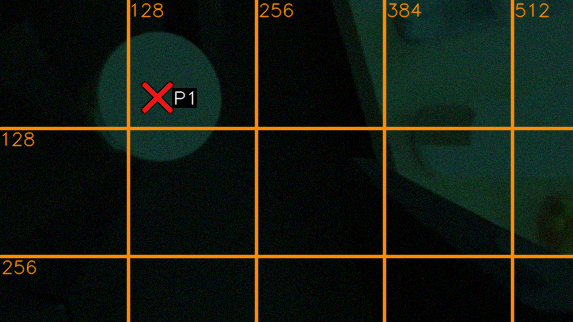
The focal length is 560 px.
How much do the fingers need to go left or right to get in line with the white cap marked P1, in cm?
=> Left 2.9 centimeters
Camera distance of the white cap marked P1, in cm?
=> 19.2 centimeters
